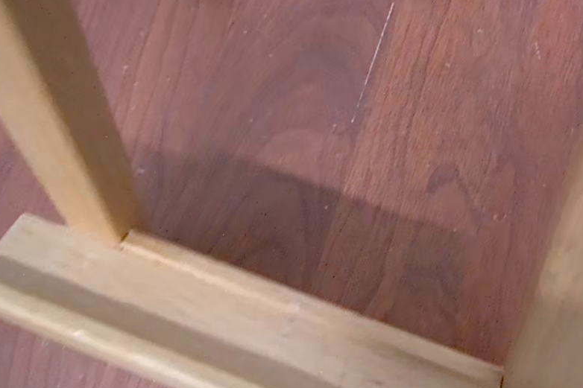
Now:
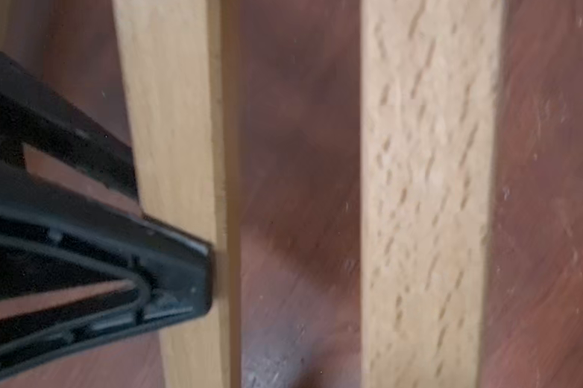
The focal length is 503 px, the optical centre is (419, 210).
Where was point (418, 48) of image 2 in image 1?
moved
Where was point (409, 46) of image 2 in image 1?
moved
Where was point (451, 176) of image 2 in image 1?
moved
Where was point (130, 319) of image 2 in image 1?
moved
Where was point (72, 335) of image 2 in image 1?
moved
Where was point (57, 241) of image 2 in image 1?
moved
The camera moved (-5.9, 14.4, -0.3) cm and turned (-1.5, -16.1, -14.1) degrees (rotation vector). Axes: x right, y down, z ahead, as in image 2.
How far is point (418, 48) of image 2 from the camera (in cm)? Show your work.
Match in image 1: it moved, so can't triangulate
Depth by eye ~ 7.0 cm
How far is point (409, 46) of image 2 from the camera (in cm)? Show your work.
Match in image 1: it moved, so can't triangulate
Depth by eye ~ 7.0 cm
